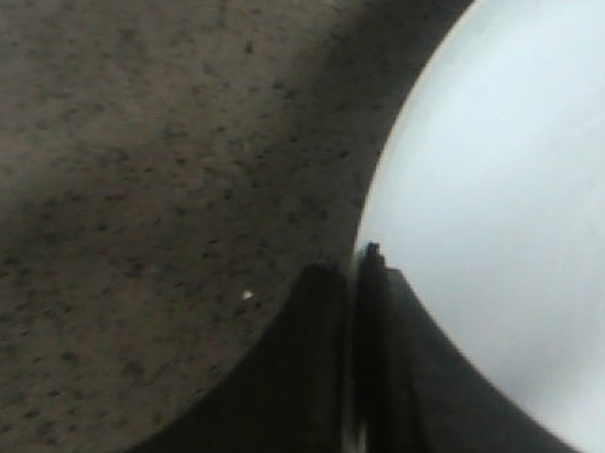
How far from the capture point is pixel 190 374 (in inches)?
7.28

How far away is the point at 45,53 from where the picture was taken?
18.4cm

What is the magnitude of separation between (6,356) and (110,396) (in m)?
0.027

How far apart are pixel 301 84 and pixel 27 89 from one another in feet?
0.237

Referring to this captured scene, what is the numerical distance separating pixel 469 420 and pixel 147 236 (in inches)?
4.97

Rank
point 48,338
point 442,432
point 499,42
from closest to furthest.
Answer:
point 442,432 → point 499,42 → point 48,338

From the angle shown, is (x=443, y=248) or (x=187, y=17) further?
(x=187, y=17)

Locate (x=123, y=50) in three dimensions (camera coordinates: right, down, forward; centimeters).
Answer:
(-4.9, -4.8, 18.7)

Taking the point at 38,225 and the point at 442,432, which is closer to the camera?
the point at 442,432

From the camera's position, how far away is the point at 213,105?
7.46 inches

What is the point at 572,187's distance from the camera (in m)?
0.173

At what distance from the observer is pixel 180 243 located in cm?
18.6

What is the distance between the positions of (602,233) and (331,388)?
11.9cm

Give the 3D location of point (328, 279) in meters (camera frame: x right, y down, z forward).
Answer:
(0.004, 0.009, 0.115)

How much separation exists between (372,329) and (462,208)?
0.224ft

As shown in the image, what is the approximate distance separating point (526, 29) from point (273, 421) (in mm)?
125

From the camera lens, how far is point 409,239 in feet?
0.530

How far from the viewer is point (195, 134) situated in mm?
189

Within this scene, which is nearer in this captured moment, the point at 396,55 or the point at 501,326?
the point at 501,326

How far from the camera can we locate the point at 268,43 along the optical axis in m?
0.193

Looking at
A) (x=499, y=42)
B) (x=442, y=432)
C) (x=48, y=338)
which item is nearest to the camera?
(x=442, y=432)

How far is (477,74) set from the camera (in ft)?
0.527

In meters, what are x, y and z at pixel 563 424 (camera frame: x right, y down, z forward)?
(0.068, 0.051, 0.180)
